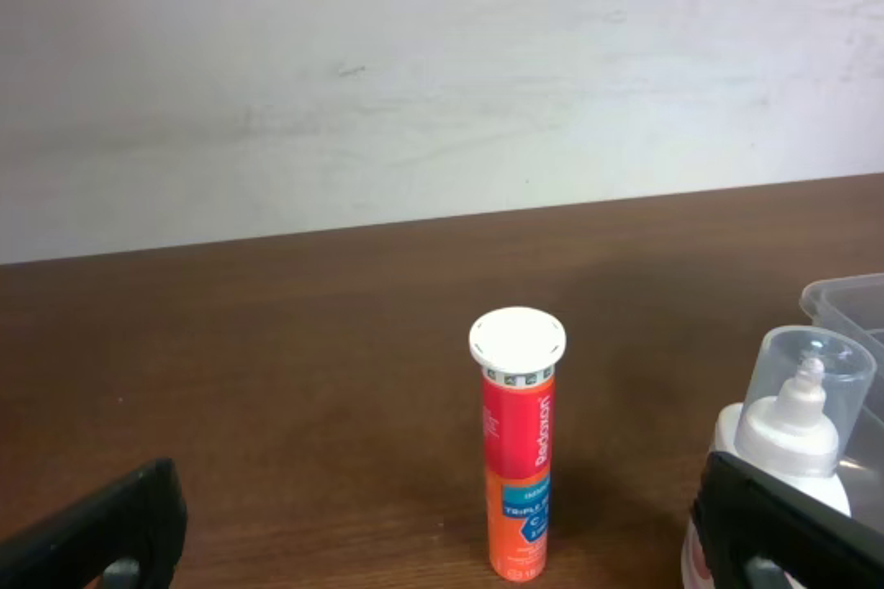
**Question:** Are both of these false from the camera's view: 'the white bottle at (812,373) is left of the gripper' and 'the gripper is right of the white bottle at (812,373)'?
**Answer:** Yes

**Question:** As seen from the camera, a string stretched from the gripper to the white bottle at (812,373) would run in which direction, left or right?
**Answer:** Right

